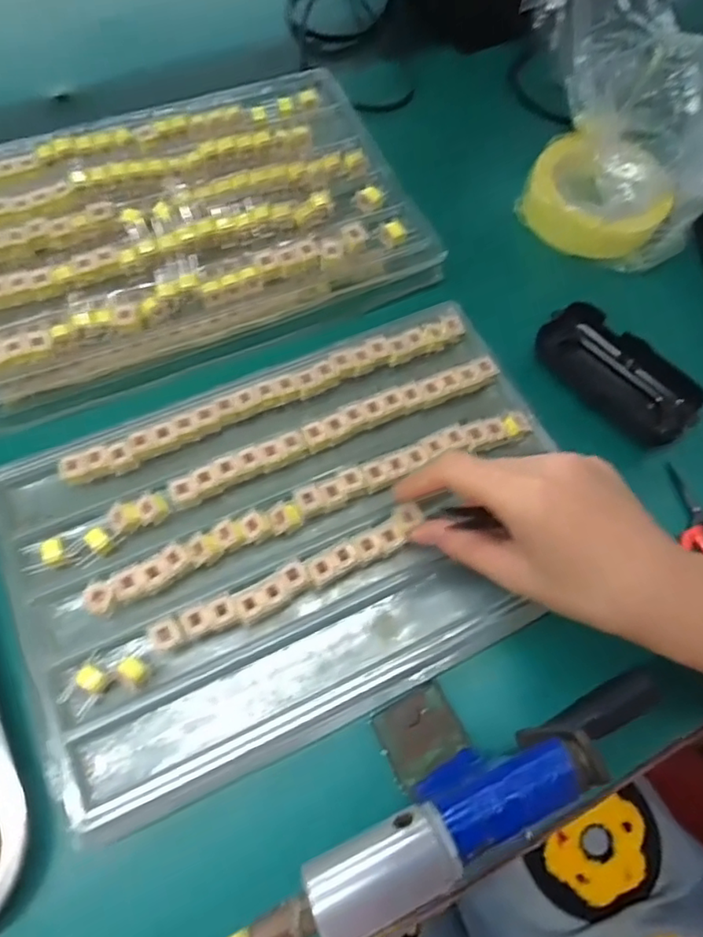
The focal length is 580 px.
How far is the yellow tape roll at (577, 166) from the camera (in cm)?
45.6
